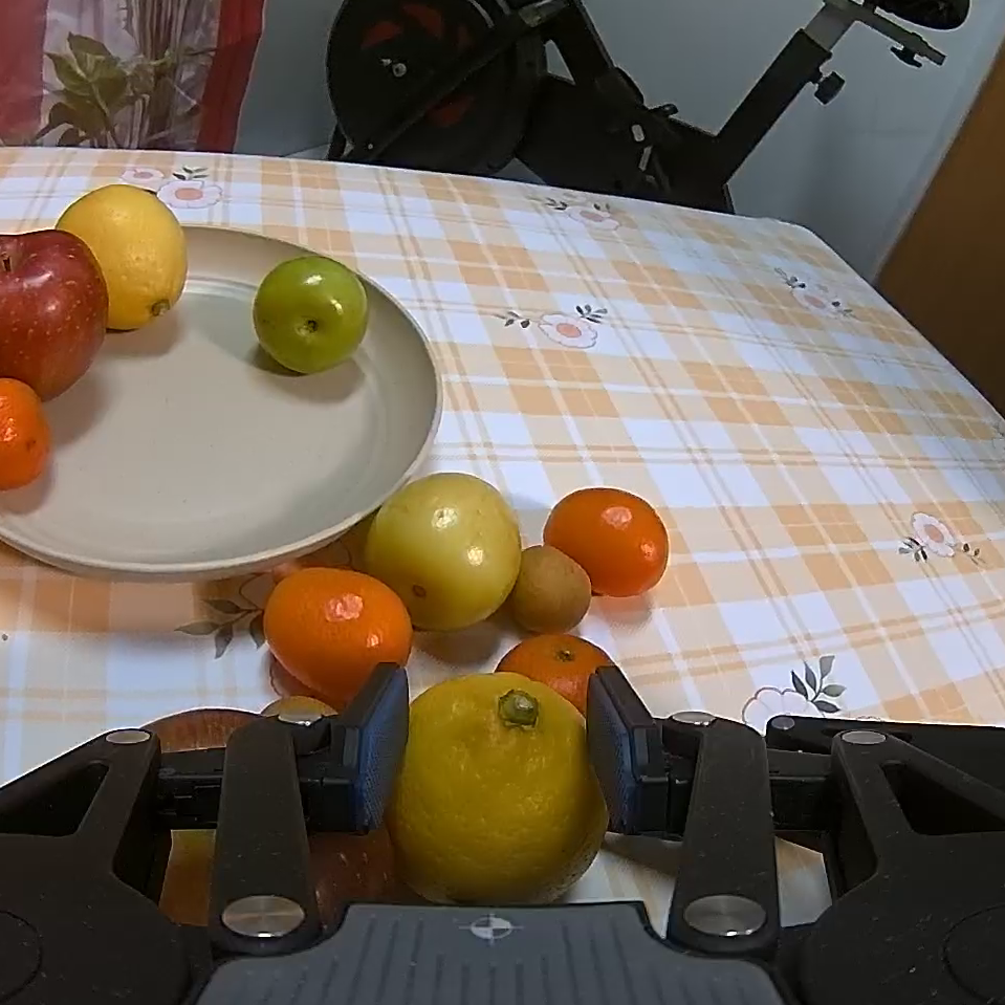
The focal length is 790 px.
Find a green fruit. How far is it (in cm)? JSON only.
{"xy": [448, 540], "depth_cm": 22.0}
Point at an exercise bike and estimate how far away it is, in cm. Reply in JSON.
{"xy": [436, 43], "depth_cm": 122.9}
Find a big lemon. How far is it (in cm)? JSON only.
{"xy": [128, 227], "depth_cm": 26.3}
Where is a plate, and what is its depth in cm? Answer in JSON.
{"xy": [197, 459], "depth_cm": 25.9}
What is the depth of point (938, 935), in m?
0.051
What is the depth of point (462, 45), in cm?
120.3
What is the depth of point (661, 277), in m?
0.470
